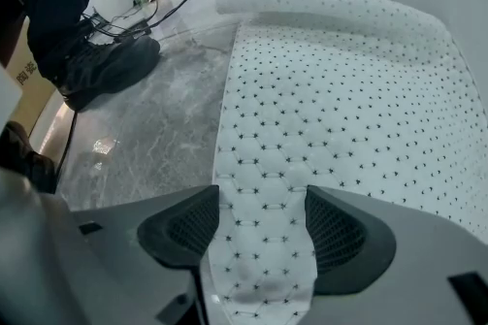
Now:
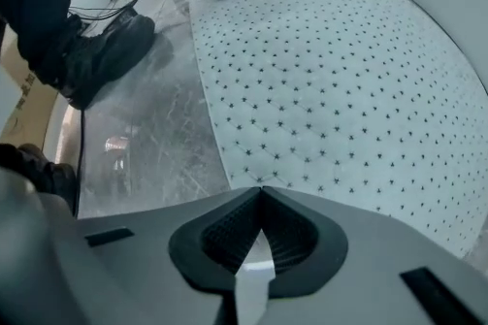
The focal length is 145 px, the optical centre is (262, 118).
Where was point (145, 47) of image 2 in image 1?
[145, 69]
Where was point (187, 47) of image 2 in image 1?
[184, 78]
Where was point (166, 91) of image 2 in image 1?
[153, 123]
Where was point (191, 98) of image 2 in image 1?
[174, 137]
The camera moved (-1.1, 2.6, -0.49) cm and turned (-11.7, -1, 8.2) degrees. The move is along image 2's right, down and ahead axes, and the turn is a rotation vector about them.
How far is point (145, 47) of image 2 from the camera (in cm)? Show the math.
In image 1: (145, 69)
Lens distortion: too large to triangulate
Depth by eye ≈ 20.2 cm
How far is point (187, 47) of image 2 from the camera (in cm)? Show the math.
In image 1: (184, 78)
Lens distortion: too large to triangulate
Depth by eye ≈ 18.5 cm
